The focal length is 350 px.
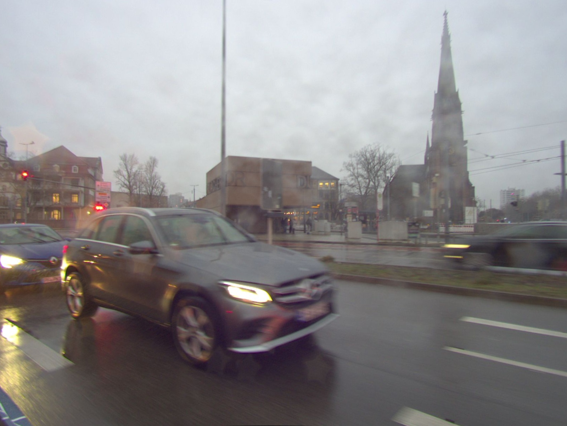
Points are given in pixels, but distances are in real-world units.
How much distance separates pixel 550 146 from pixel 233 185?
25.7 meters

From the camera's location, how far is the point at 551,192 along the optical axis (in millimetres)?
27038

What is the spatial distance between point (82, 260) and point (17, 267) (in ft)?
10.4

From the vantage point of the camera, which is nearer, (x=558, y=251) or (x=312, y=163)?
(x=558, y=251)

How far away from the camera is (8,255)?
702cm

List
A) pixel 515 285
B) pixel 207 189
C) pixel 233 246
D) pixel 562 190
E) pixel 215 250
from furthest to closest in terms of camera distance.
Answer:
1. pixel 207 189
2. pixel 562 190
3. pixel 515 285
4. pixel 233 246
5. pixel 215 250

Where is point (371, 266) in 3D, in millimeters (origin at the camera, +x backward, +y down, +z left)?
(-11062, 1588, -2728)

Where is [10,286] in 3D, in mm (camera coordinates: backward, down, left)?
(-6896, 1425, 5490)

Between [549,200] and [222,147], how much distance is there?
28.7 m

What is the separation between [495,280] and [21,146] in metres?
61.3

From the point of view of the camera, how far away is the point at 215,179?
4015 centimetres

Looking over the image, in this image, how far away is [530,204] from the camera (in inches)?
1096

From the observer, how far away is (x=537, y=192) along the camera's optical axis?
27520 millimetres

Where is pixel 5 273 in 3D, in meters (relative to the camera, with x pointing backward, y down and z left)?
(-6.91, 1.17, 5.59)

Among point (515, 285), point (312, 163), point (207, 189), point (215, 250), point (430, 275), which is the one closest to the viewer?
point (215, 250)

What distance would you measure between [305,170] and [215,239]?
1283 inches

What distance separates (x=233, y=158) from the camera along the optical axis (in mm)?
34498

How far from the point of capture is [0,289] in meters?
7.13

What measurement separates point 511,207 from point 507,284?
992 inches

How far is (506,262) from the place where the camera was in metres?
10.0

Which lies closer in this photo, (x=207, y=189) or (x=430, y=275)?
(x=430, y=275)

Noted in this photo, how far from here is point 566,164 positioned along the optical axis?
26.6m

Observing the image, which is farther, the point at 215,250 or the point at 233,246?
the point at 233,246
